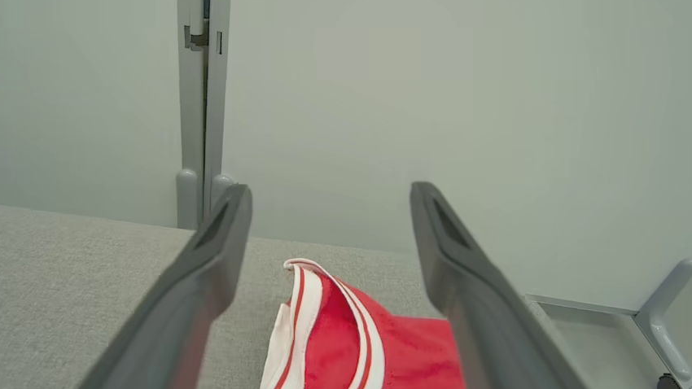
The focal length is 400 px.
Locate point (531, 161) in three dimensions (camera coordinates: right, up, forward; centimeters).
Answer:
(33.4, 6.1, 74.5)

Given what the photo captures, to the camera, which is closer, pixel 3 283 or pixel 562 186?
pixel 3 283

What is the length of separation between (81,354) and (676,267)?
1.089m

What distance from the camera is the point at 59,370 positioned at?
267 mm

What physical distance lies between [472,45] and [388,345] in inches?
20.22

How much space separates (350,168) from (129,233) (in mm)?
421

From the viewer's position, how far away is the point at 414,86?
2.172 ft

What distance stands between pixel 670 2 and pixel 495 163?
0.352m

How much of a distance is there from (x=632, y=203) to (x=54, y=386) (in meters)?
0.927

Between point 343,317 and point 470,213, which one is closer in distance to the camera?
point 343,317

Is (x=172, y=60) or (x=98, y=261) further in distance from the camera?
(x=172, y=60)

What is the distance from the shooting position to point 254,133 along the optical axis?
0.696m

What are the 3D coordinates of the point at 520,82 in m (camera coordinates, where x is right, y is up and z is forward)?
(0.286, 0.184, 0.664)

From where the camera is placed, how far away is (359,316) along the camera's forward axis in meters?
0.292

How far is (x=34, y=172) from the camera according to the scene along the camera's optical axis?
710 millimetres

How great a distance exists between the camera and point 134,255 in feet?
1.233

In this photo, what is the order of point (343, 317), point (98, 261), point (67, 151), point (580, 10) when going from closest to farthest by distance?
1. point (343, 317)
2. point (98, 261)
3. point (580, 10)
4. point (67, 151)

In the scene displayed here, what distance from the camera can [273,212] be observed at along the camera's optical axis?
790 millimetres

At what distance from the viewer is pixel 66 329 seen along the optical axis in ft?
0.958

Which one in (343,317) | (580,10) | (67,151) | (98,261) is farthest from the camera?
(67,151)

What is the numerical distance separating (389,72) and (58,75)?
1.814 ft

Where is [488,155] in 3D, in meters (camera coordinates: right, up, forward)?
(0.256, 0.072, 0.736)

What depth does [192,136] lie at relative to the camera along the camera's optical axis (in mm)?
692
